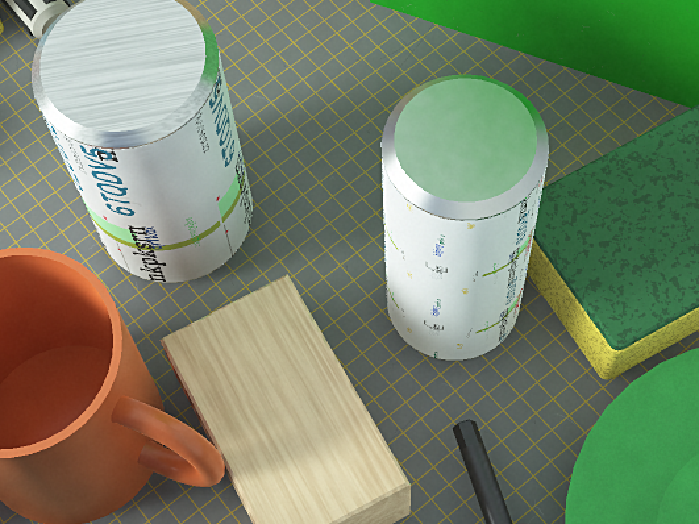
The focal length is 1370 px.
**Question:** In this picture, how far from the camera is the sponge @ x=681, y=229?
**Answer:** I'd estimate 52.6 centimetres.

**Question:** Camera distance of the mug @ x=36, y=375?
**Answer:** I'd say 54.8 centimetres.

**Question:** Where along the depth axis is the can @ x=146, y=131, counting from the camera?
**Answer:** It's roughly 45.8 centimetres from the lens.

